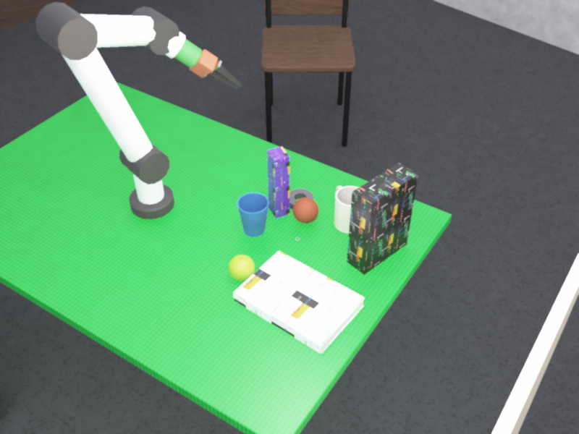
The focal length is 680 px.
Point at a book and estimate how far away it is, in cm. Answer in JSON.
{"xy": [299, 301], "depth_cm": 150.3}
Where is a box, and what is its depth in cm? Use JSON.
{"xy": [381, 217], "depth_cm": 150.5}
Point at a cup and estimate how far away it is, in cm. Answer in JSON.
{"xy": [253, 220], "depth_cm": 164.2}
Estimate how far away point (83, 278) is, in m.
1.59
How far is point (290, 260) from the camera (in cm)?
159.7
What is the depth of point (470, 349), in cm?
250.3
